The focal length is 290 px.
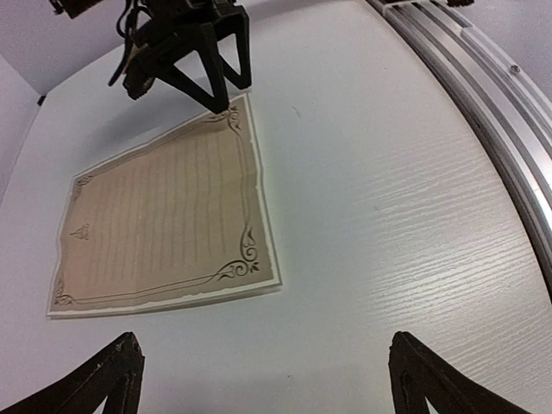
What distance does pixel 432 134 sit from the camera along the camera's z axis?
216 mm

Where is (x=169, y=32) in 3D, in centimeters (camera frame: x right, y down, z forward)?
(-7.9, -13.6, 19.9)

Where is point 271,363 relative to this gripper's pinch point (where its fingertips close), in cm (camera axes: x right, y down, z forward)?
(0.2, 5.3, 8.1)

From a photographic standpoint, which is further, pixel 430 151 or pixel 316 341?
pixel 430 151

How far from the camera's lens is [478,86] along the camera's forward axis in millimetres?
211

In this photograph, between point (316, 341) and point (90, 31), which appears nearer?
point (316, 341)

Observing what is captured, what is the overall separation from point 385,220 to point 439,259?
4.7 centimetres

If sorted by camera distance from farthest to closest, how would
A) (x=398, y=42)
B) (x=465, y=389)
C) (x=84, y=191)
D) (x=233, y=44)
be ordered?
(x=233, y=44)
(x=84, y=191)
(x=398, y=42)
(x=465, y=389)

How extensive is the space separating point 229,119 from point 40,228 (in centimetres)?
29.4

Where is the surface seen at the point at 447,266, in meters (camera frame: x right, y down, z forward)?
(0.120, 0.042, 0.169)

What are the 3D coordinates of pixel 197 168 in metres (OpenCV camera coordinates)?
(-0.066, -0.032, 0.270)

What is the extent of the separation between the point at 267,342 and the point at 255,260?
0.196ft

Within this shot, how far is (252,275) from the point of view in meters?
0.206

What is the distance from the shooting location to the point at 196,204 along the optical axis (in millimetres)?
251

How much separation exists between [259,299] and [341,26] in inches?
13.06

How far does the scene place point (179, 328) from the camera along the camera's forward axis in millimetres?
202

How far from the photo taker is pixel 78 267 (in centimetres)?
26.1

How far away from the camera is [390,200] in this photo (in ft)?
0.663

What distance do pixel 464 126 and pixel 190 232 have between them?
0.832 feet

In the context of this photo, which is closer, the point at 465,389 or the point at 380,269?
the point at 465,389

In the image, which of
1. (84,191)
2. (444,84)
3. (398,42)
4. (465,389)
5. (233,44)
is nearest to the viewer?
(465,389)

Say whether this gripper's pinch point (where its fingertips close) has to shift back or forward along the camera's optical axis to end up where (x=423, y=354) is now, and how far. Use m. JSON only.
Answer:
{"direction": "back", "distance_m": 0.019}

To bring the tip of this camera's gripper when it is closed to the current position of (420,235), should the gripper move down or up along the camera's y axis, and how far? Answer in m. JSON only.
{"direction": "up", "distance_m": 0.030}

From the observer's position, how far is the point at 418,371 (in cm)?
7.1

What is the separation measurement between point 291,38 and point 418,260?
0.980 feet

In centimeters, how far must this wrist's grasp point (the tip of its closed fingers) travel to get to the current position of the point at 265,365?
9.8

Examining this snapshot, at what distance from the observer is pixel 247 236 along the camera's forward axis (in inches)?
8.73
